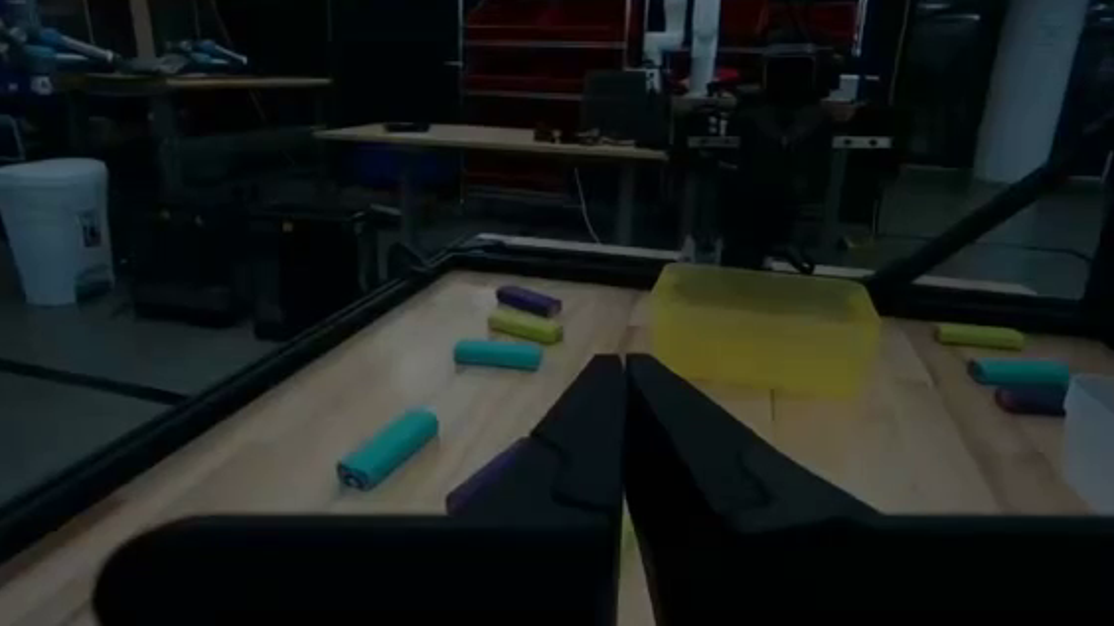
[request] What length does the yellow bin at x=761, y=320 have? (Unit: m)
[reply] Approx. 0.185 meters.
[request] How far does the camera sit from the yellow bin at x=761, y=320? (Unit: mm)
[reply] Approx. 524 millimeters.
